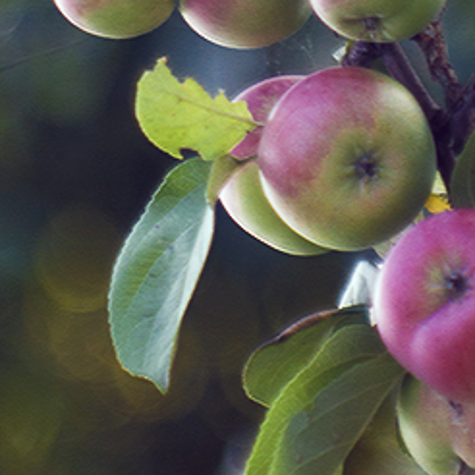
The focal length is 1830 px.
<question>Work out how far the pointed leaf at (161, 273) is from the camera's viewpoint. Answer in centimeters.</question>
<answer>53.4 cm.</answer>
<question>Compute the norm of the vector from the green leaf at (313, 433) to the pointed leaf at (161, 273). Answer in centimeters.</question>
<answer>roughly 6.5 cm</answer>
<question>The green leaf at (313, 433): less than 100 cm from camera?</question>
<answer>yes</answer>
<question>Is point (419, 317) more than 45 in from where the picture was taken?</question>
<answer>no</answer>
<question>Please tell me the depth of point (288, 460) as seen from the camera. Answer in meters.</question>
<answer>Depth: 0.532 m.</answer>
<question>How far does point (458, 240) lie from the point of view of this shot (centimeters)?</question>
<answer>53.0 cm from the camera.</answer>
